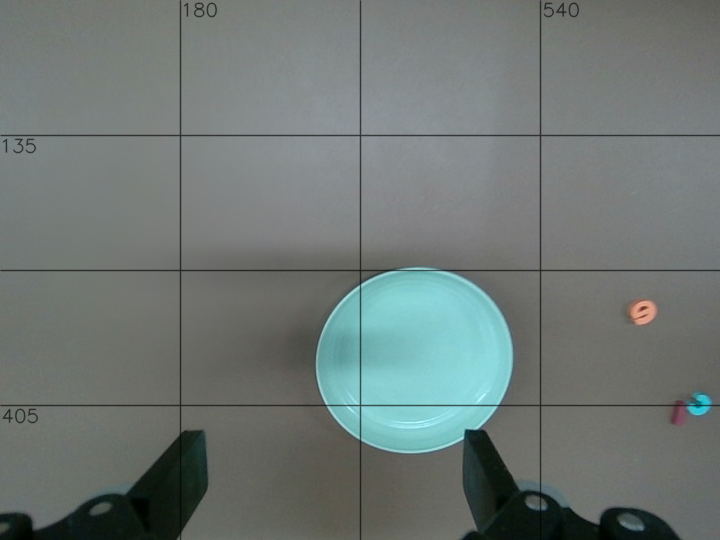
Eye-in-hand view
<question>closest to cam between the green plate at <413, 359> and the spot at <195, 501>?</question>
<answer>the spot at <195, 501></answer>
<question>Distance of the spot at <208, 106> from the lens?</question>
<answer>406 millimeters</answer>
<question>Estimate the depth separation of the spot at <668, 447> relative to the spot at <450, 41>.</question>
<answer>94 millimeters</answer>
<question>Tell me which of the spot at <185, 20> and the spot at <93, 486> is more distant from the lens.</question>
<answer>the spot at <93, 486></answer>
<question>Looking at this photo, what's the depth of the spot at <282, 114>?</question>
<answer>410 millimeters</answer>
